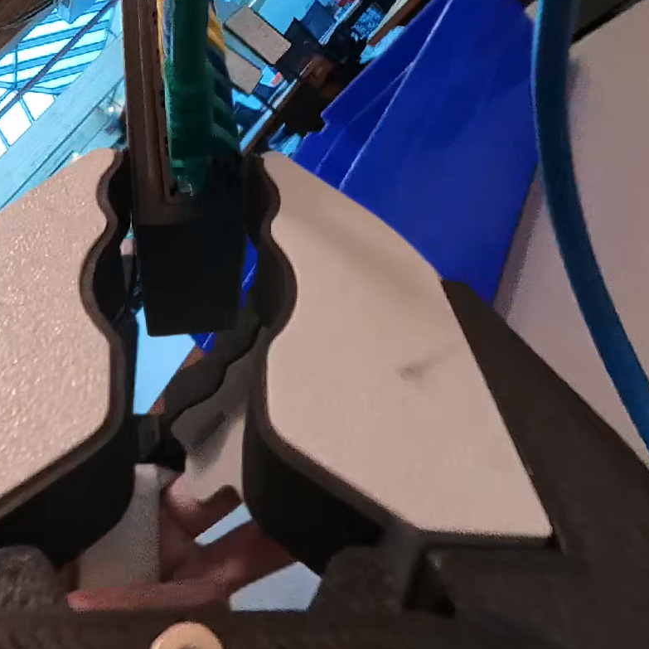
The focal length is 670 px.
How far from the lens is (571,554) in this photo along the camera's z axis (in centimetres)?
7.3

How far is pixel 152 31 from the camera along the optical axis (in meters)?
0.138

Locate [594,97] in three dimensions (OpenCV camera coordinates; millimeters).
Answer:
(161, -146, 437)

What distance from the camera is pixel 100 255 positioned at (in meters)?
0.093

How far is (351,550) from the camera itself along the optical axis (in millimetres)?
68

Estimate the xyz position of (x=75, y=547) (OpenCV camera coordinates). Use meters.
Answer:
(-0.029, 0.024, 0.076)

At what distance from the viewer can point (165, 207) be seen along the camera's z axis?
0.393 ft

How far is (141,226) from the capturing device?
0.388ft

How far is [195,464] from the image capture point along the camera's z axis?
0.236m

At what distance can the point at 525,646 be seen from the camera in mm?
64

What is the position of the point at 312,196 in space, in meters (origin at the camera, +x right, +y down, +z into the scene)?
(-0.003, -0.022, 0.111)

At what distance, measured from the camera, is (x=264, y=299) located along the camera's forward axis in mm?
105
